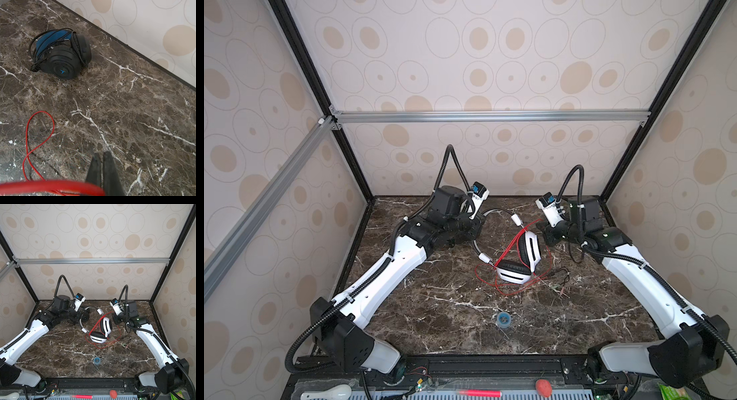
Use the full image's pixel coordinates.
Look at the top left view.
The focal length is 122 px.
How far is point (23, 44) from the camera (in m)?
0.468
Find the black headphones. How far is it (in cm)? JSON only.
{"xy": [60, 57], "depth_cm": 34.0}
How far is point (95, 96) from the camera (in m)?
0.401
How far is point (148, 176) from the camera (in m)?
0.318
